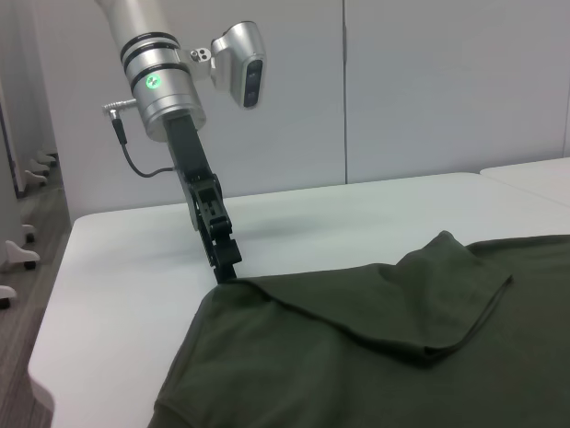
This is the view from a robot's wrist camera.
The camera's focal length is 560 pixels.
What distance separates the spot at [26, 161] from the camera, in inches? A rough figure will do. approx. 126 inches
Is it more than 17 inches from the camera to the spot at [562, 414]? no
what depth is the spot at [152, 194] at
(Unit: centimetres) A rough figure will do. approx. 79 centimetres
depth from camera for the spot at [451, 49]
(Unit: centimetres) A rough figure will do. approx. 83 centimetres
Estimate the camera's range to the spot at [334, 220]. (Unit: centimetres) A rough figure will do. approx. 69 centimetres
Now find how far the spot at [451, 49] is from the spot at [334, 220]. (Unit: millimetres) approx. 347 millimetres
